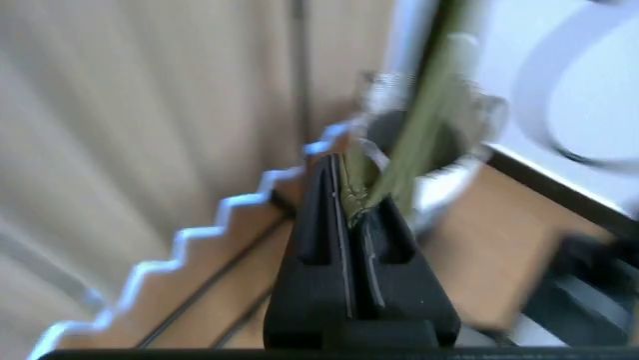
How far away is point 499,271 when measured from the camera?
1.073 m

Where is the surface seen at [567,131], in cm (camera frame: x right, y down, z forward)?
(90.6, -16.4, 115.4)

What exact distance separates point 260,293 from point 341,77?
2.690ft

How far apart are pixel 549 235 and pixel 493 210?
20.2 cm

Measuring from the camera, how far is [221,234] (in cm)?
116.4

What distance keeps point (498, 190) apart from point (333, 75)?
31.29 inches

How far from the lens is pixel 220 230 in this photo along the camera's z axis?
46.03 inches

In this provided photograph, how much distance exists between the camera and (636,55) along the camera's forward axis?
0.920 m

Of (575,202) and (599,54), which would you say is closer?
(599,54)

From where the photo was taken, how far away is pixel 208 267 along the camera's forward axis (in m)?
1.085

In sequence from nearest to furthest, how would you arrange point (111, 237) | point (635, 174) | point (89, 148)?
point (89, 148), point (111, 237), point (635, 174)

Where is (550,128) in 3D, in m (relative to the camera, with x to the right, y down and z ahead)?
(0.869, -0.180, 1.188)

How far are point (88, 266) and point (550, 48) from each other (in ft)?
5.005

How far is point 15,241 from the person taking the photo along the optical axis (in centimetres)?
66.4

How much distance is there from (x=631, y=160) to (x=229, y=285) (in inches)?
54.73

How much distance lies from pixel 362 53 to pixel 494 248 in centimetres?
85.8

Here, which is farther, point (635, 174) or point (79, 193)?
point (635, 174)

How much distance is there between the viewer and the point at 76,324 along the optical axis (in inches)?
37.21

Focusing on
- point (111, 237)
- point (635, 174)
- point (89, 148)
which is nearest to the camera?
point (89, 148)

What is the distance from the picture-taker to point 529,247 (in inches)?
44.68

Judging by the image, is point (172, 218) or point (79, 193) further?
point (172, 218)

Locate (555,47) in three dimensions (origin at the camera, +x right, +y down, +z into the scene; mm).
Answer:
(774, -417, 1037)

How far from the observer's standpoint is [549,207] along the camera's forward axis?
1.249m
